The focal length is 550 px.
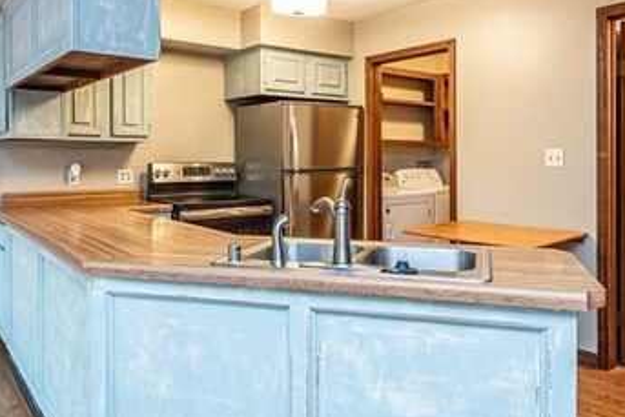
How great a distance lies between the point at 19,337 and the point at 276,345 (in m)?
1.85

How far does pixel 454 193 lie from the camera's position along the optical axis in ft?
12.9

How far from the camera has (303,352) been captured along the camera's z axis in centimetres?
159

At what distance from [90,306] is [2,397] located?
1485 mm

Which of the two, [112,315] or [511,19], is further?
[511,19]

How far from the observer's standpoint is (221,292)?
1.65 metres

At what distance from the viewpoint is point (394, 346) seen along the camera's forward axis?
4.94 feet

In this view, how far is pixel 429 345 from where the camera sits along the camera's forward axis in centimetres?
147

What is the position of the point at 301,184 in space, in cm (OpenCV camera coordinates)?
(-8, -19, 421)

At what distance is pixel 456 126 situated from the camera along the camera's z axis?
152 inches

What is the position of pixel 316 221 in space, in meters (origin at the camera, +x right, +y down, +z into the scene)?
(0.03, 0.09, 4.35)

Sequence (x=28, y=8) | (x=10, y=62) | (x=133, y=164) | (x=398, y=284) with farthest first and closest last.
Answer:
(x=133, y=164) > (x=10, y=62) > (x=28, y=8) > (x=398, y=284)

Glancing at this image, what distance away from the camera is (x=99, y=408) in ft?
5.93

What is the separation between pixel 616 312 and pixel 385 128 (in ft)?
8.96

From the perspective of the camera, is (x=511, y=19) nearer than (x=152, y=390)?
No

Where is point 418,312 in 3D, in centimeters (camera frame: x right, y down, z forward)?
(28, 26, 147)

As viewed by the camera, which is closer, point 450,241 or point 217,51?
point 450,241

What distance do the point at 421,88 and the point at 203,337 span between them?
15.2 feet

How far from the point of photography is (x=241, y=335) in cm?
166

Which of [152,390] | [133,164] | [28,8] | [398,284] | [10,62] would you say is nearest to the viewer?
[398,284]

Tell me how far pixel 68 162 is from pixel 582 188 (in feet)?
11.0

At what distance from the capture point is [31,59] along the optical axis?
8.39ft

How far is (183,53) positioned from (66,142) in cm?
118
